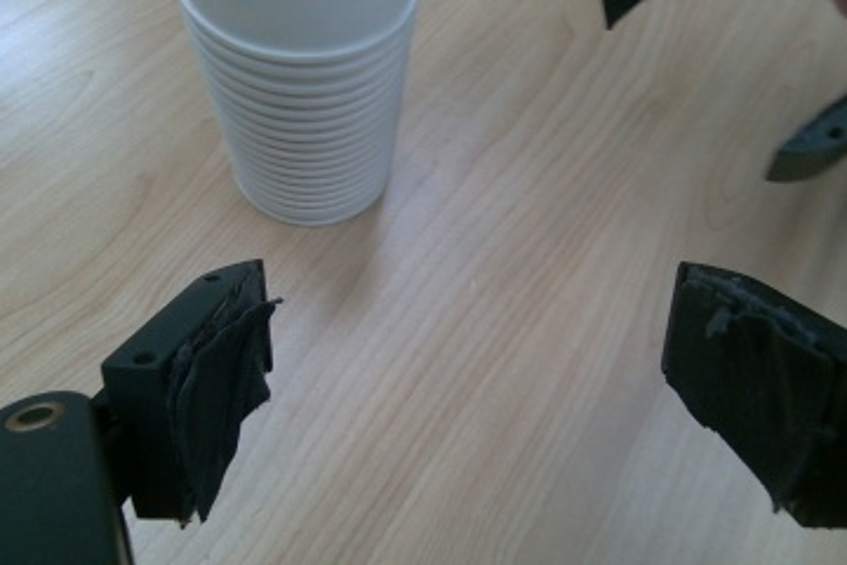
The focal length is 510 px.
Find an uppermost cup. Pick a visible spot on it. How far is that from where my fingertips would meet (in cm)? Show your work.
Where the fingertips would meet: pixel (460, 316), depth ≈ 11.4 cm
Uppermost cup: pixel (290, 31), depth ≈ 13.4 cm
Ahead = object depth − fingertip depth = 13.4 − 11.4 = 2.0 cm
Right of the fingertips ≈ -4.3 cm
Down from the fingertips ≈ -7.4 cm
Distance = √(ahead² + right² + down²) = √(2.0² + (-4.3)² + (-7.4)²) = 8.8 cm
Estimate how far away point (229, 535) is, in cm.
17.5
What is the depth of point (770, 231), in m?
0.258
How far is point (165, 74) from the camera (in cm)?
24.6
